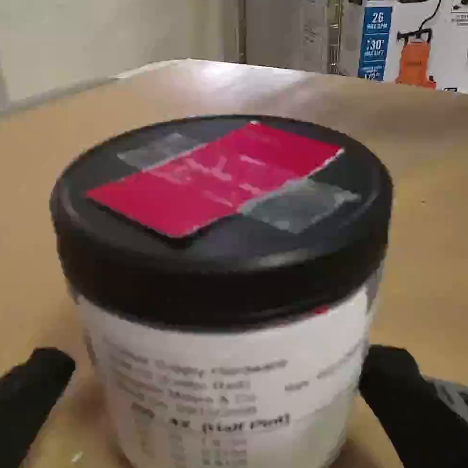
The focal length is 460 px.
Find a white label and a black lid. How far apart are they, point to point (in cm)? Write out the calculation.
White label: at (222, 416), depth: about 8.6 cm
Black lid: at (239, 272), depth: about 6.4 cm
Offset across the image: about 2.9 cm
Depth offset = 8.6 - 6.4 = 2.2 cm
Total distance = sqrt(offset across the image^2 + depth offset^2) = sqrt(2.9^2 + 2.2^2) = 3.6 cm
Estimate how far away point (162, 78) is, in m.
0.47
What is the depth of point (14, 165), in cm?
30.5
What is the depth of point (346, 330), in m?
0.08
